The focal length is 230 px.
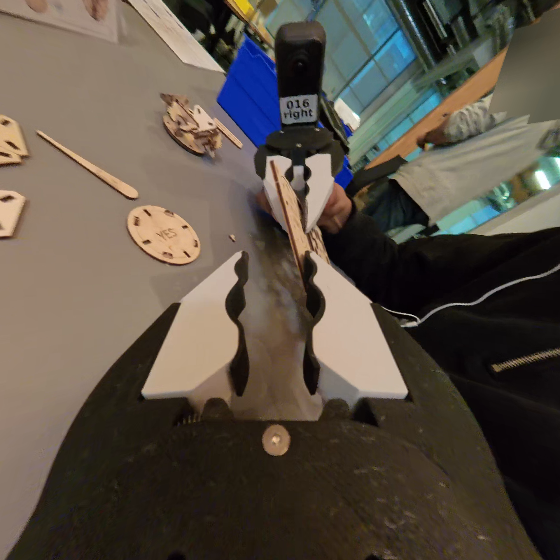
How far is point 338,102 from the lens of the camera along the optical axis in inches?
91.80

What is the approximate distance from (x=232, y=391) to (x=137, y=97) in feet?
1.050

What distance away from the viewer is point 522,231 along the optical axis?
8.002 ft

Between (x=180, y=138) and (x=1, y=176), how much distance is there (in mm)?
173

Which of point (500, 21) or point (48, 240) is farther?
point (500, 21)

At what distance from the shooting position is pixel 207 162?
28.5cm

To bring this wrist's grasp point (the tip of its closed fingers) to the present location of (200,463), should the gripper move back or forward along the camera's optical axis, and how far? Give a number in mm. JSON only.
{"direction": "back", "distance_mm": 106}

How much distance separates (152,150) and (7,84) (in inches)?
3.51

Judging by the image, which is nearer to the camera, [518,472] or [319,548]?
[319,548]

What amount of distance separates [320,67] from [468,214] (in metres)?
5.082

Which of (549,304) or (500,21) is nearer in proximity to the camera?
(549,304)

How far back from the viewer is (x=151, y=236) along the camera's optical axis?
0.165m

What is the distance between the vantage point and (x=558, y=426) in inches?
6.81

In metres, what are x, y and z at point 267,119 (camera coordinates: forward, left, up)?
(0.421, 0.023, 0.287)

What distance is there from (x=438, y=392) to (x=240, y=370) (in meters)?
0.056

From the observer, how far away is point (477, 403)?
216 mm

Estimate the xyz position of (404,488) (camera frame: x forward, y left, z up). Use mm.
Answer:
(44, -23, -39)

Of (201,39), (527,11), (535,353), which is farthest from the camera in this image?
(527,11)

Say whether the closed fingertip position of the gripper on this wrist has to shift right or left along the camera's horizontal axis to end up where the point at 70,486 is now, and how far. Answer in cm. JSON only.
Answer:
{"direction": "left", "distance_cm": 4.2}

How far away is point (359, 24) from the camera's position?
4.910m

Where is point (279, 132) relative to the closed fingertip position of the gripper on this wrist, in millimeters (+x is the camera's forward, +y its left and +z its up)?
(113, 1, 153)

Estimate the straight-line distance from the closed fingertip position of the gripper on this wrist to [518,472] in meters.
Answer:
0.236

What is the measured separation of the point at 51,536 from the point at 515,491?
10.53 inches

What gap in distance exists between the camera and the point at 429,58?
435.7 cm

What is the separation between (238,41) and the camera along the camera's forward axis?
3.625 meters

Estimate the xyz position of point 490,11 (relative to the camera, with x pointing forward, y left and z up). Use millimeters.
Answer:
(2803, -2511, 3200)

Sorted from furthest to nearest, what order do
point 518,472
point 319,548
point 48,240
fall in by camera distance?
point 518,472, point 48,240, point 319,548
